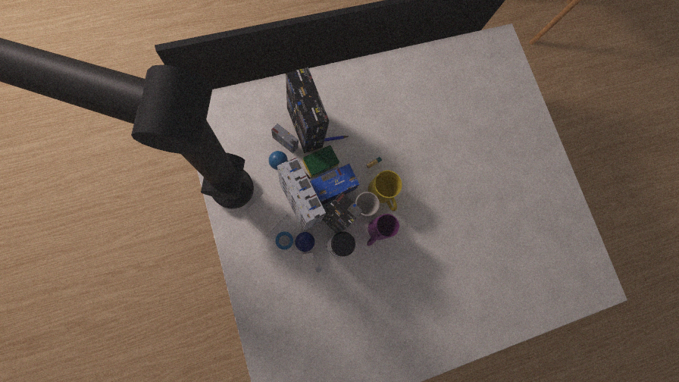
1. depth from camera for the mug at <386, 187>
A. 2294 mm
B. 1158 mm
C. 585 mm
B.
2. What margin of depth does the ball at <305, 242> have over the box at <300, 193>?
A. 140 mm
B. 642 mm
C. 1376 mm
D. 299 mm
A.
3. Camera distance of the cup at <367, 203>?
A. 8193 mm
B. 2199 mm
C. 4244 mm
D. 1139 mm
D.
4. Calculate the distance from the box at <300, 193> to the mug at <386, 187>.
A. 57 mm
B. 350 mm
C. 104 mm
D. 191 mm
B.
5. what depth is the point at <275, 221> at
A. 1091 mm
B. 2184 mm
A.
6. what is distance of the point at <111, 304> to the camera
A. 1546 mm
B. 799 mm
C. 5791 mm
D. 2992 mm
A.
